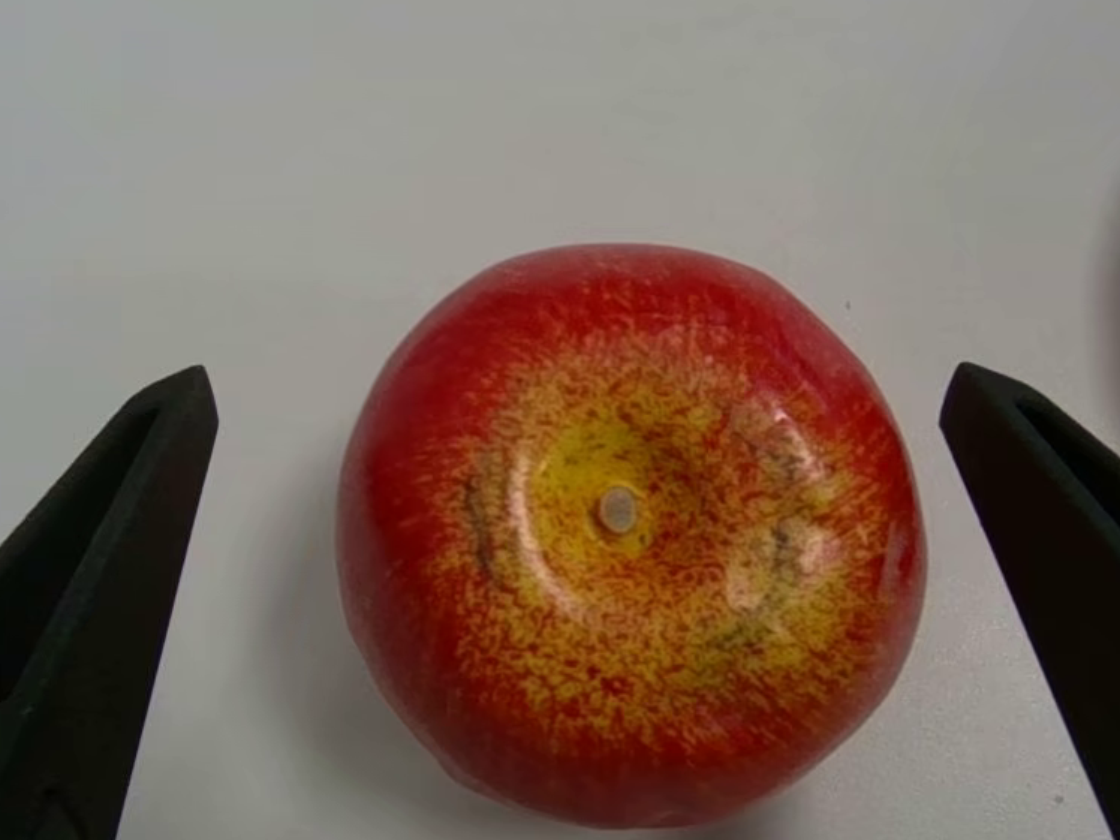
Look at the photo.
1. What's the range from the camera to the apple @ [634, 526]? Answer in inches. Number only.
4.0
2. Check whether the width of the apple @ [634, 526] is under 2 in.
no
